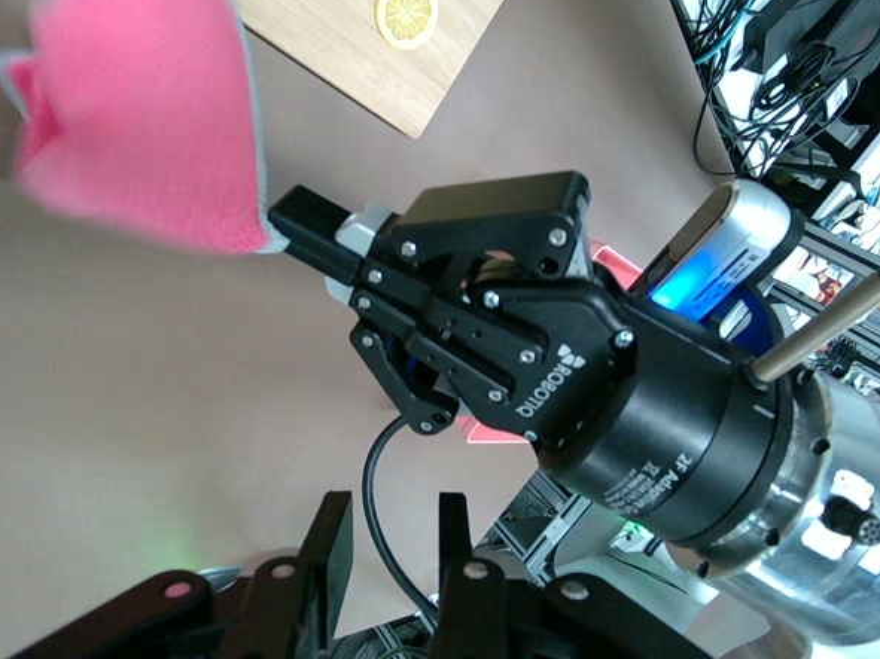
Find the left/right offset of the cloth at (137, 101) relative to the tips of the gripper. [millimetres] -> 129 to the left
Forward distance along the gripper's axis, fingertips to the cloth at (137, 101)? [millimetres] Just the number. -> 120
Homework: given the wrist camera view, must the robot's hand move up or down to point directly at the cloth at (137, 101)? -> up
